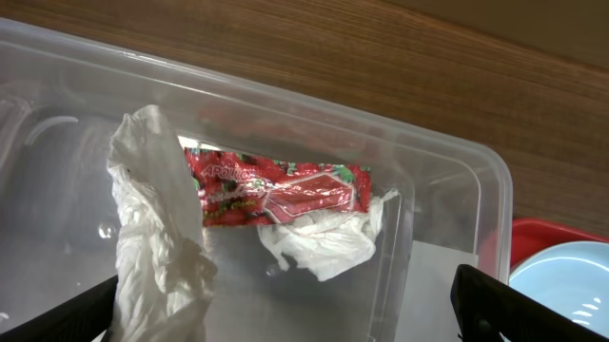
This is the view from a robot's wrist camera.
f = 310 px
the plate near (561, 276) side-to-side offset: 203 mm to the right
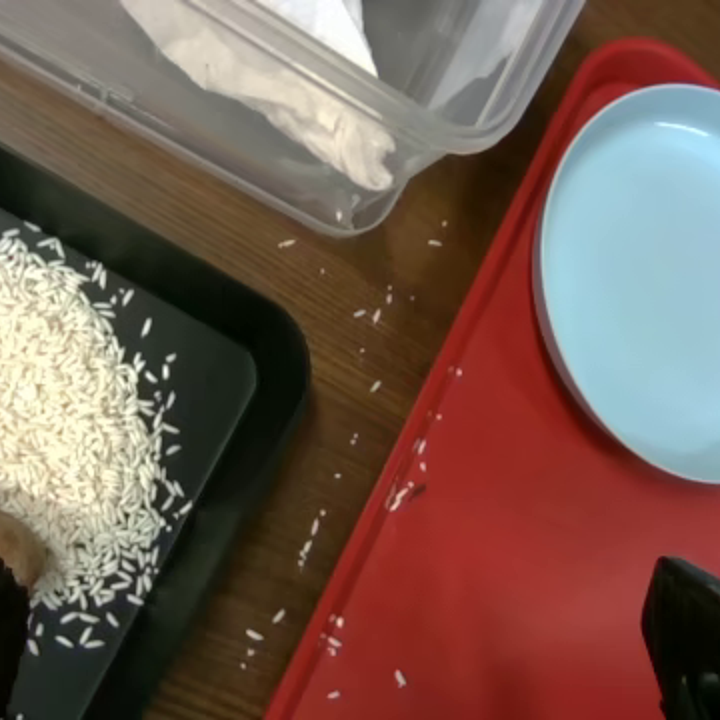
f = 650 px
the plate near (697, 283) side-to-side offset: 177 mm to the right
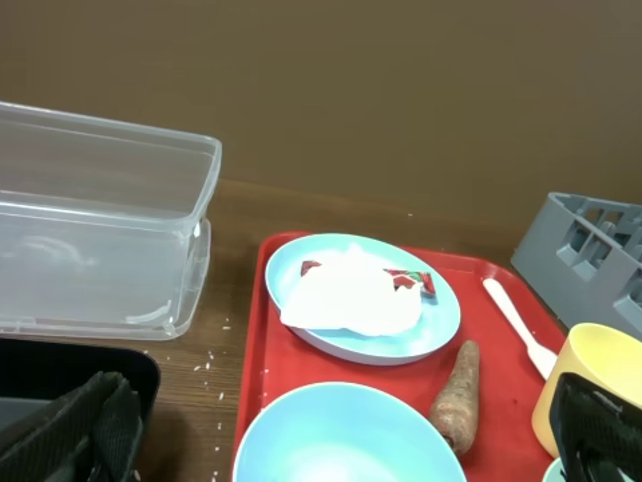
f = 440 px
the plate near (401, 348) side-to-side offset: 49 mm to the right
